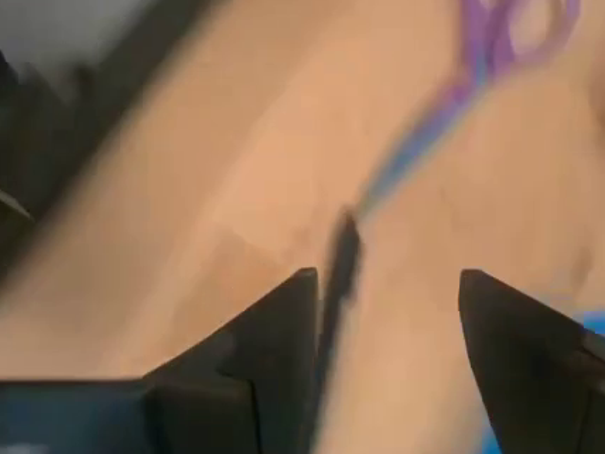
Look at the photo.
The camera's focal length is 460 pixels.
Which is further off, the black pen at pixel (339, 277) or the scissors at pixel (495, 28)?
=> The scissors is the more distant one.
